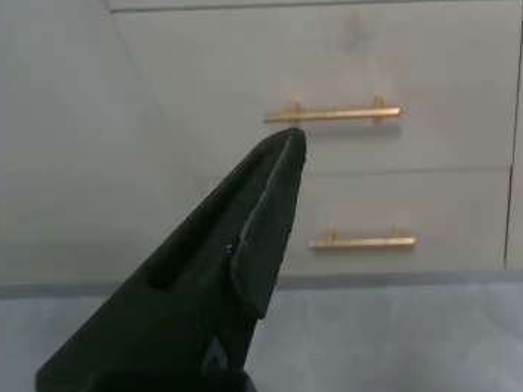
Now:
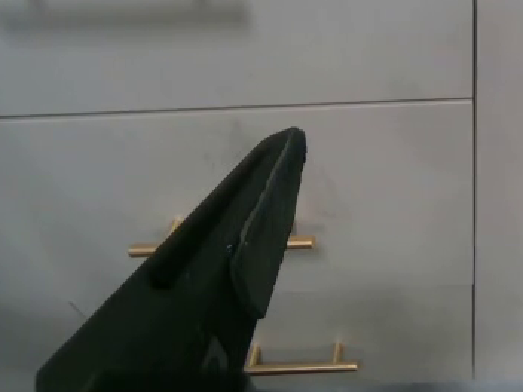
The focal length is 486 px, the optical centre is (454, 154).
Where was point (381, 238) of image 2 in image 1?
[446, 115]
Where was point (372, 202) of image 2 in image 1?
[443, 81]
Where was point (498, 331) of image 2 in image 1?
out of view
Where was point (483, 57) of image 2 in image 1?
out of view
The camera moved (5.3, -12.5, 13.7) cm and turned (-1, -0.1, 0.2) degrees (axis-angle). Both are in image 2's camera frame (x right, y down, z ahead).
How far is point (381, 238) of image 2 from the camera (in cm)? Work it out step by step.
Match in image 1: (446, 115)
Lens distortion: small
With the camera's turn undone = (446, 115) rotated by (1, 0.1, -0.2) degrees = (447, 106)
Shift in y = 106 − 238 = -132 px
Pixels from centre = 106 − 154 = -48 px
Depth = (focal length × move down − pixels from centre × move ahead) ÷ shift = (486 × (-12.5) − (-48) × 13.7) ÷ (-132) = (-6075 − (-657.6)) ÷ (-132) = -5417.4 ÷ (-132) = 41.0 cm
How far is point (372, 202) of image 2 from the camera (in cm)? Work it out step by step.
Match in image 1: (443, 81)
Lens distortion: small
With the camera's turn undone = (443, 81) rotated by (1, 0.1, -0.2) degrees = (444, 72)
Shift in y = 72 − 202 = -130 px
Pixels from centre = 72 − 154 = -82 px
Depth = (focal length × move down − pixels from centre × move ahead) ÷ shift = (486 × (-12.5) − (-82) × 13.7) ÷ (-130) = (-6075 − (-1123.4)) ÷ (-130) = -4951.6 ÷ (-130) = 38.1 cm
